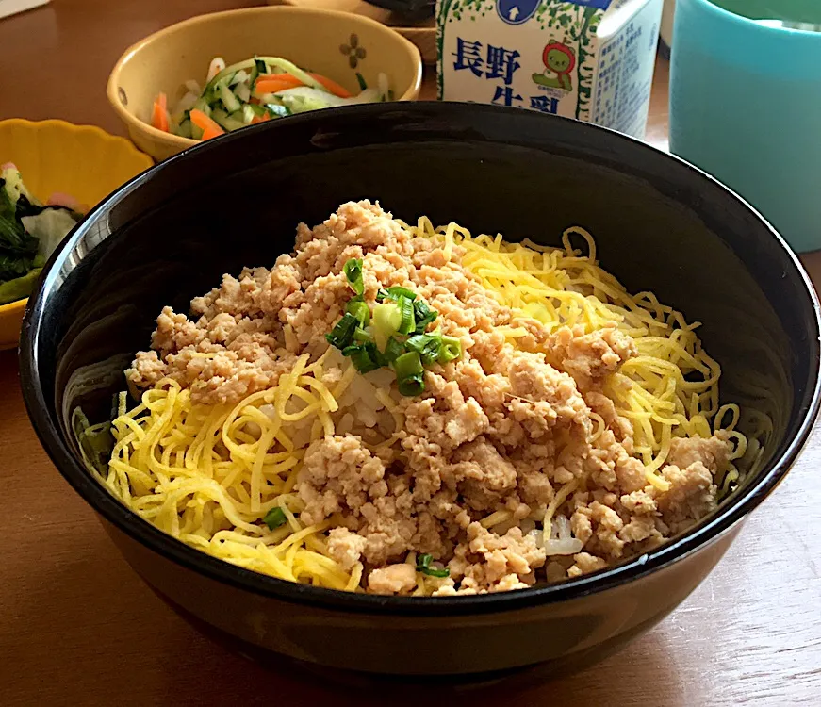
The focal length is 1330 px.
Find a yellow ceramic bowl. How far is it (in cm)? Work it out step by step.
Position in the image: (246, 41)
Endpoints: (110, 80), (407, 41)
Apparent size = √((407 - 110)² + (80 - 41)²) = 300 px
Actual size ≈ 11.5 cm
Depth = focal length × actual size / apparent size = 1330 × 11.5 / 300 = 51.0 cm
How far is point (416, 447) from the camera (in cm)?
33.0
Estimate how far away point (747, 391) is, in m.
0.352
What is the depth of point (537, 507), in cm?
33.3
